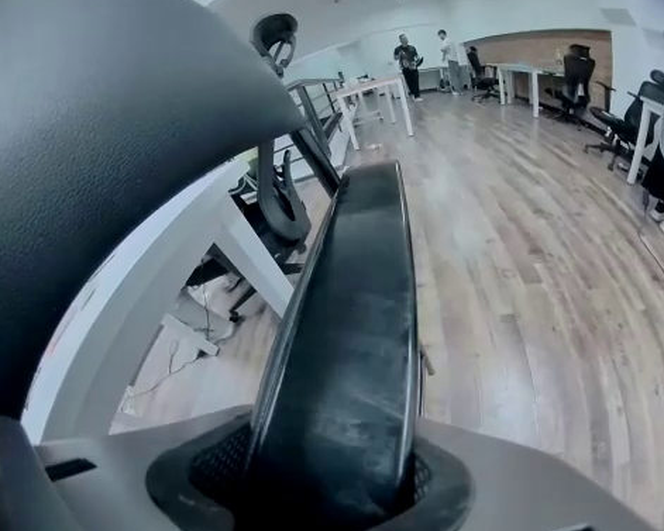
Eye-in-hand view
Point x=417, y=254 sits 1.085 meters from the camera.
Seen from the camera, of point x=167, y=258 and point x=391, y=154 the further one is point x=391, y=154.
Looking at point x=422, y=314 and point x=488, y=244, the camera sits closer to point x=422, y=314.
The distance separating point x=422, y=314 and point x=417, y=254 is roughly 0.365 meters.
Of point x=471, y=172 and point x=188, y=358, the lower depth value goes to point x=188, y=358.
